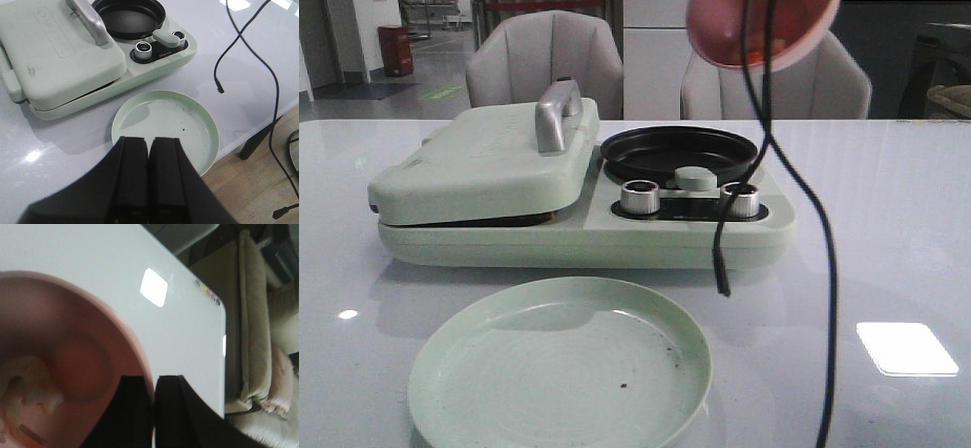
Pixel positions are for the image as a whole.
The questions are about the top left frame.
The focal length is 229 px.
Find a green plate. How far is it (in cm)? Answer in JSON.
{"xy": [205, 140], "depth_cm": 40.7}
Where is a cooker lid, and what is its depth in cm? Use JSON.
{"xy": [55, 41], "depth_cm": 38.4}
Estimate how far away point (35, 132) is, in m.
0.394
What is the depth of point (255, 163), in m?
1.279
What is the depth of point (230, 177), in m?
1.219
